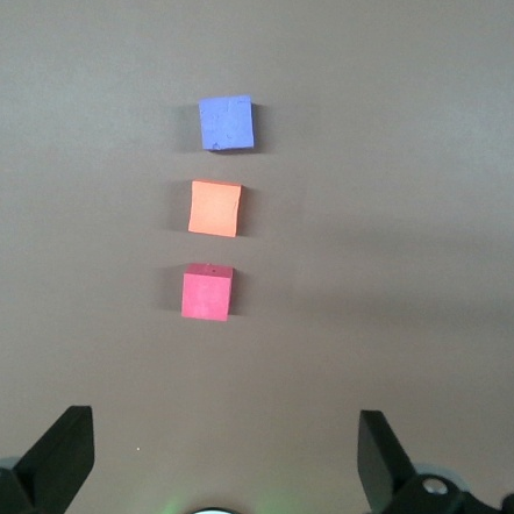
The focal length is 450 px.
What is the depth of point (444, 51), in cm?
57.2
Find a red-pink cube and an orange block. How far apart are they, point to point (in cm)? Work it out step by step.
Red-pink cube: at (207, 294), depth ≈ 58.4 cm
Orange block: at (214, 208), depth ≈ 56.0 cm
Offset in the image plane ≈ 10.9 cm
Depth offset = 58.4 − 56.0 = 2.4 cm
Straight-line distance = √(offset in the image plane² + depth offset²) = √(10.9² + 2.4²) = 11.2 cm
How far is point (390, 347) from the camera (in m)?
0.66
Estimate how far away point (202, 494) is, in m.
0.72
